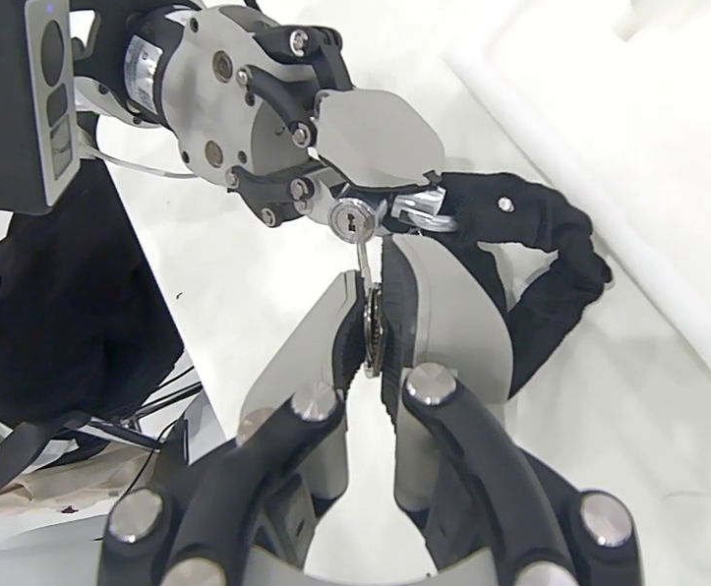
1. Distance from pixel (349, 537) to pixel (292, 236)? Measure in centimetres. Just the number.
24.6
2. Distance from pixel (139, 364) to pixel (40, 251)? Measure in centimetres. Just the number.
22.4
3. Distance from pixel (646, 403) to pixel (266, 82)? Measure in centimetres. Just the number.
25.4
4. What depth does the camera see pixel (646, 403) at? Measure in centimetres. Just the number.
25.1
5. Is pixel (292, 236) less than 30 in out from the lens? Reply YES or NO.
YES
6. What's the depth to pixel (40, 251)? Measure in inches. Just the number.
22.7
